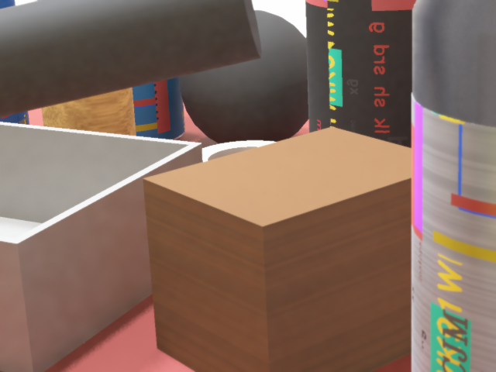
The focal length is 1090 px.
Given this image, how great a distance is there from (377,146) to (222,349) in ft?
0.26

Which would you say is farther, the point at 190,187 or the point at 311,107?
the point at 311,107

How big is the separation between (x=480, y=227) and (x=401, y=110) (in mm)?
214

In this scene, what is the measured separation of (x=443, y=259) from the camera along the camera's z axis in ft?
0.67

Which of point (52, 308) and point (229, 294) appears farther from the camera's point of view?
point (52, 308)

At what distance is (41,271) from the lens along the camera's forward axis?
1.028ft

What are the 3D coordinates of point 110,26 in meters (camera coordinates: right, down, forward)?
(-0.027, -0.031, 0.215)

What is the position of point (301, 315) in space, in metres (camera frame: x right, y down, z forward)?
(0.014, 0.034, 0.287)

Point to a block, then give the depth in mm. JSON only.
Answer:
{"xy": [284, 256], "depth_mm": 279}

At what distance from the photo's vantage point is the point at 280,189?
298mm

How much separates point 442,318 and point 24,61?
0.317ft

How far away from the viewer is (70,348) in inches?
13.00

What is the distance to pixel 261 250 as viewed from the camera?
0.900ft

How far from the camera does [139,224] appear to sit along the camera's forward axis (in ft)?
1.17

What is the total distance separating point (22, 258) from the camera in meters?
0.30

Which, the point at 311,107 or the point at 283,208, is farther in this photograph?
the point at 311,107

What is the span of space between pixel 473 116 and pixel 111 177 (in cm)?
23.6

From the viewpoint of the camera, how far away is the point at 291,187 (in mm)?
299
